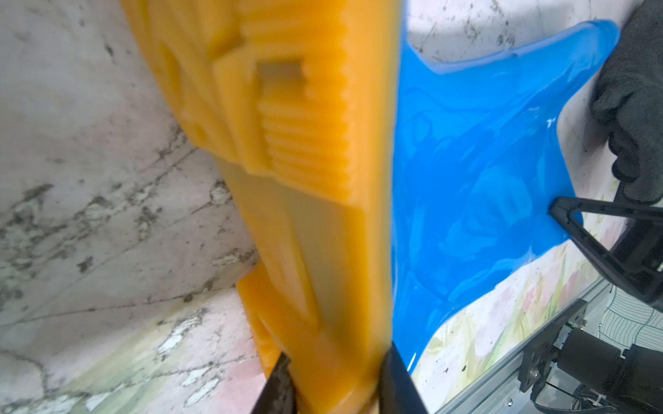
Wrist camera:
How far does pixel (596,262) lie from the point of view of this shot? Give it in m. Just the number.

0.216

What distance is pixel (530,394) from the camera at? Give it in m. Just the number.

0.394

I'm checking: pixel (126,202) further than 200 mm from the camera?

No

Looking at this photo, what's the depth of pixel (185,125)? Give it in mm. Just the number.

81

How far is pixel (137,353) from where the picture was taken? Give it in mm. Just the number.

103

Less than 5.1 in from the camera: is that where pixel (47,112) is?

Yes

